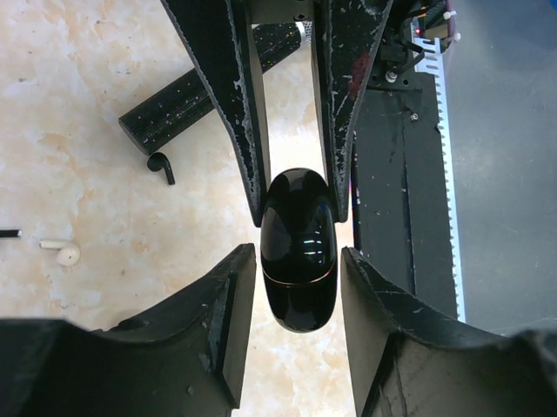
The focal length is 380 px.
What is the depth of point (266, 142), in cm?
12.6
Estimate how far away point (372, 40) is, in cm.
9.7
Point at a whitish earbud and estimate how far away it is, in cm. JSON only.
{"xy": [67, 258], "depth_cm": 29.9}
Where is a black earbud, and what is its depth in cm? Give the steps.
Pixel: (159, 162)
Endpoints: (149, 156), (172, 174)
Size in the image = sqrt((172 - 149)^2 + (174 - 156)^2) = 29 px
Real size: about 2.5 cm
Distance = focal length * real size / size in the image = 380 * 2.5 / 29 = 32.8 cm
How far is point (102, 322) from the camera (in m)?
0.309
